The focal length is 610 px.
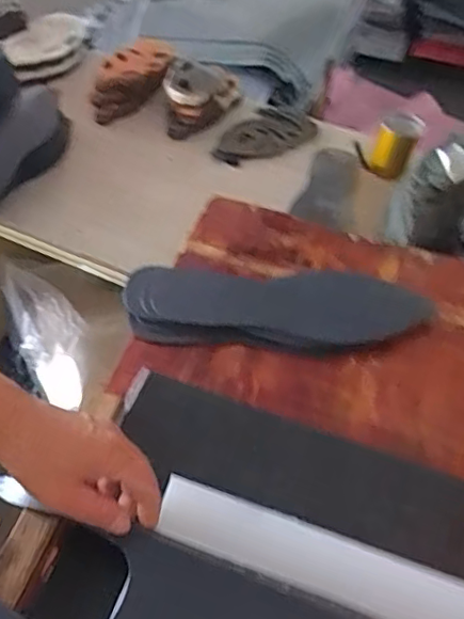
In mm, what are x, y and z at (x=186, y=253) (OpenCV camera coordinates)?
(-60, -70, 772)

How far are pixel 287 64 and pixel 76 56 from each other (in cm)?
67.5

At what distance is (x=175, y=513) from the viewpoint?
49.7 cm

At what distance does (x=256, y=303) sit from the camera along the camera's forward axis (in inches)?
27.49

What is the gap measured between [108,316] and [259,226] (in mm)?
557

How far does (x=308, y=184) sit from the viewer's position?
42.88 inches

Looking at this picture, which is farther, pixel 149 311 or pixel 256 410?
pixel 149 311

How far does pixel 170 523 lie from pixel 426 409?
0.996ft

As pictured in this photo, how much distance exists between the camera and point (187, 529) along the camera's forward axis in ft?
1.60

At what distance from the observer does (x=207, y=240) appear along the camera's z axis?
2.589 ft

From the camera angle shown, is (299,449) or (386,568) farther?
(299,449)

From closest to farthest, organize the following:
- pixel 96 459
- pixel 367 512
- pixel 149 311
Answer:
1. pixel 96 459
2. pixel 367 512
3. pixel 149 311

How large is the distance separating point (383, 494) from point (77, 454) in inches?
11.71

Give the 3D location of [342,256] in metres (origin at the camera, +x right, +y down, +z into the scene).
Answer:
(0.137, -0.065, 0.788)

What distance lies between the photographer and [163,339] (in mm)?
671

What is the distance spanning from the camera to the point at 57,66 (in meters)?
1.28

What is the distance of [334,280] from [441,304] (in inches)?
4.95

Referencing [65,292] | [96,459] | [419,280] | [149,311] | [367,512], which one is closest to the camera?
[96,459]

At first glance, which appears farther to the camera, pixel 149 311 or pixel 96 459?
pixel 149 311

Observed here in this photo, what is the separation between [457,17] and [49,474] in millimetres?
2656

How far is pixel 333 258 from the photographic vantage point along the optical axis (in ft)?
2.58

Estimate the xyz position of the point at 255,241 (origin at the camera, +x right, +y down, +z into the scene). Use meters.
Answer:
(0.028, -0.086, 0.796)

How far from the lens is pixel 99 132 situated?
115.9 centimetres
